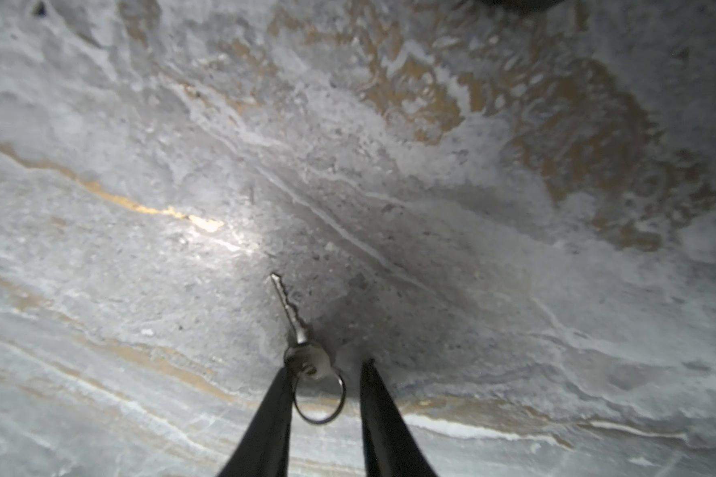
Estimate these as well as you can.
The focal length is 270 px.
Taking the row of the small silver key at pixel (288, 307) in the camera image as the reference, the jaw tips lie below it.
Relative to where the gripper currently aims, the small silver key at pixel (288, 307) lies 0 inches left and 1 inch up.
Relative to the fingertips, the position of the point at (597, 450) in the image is lower.
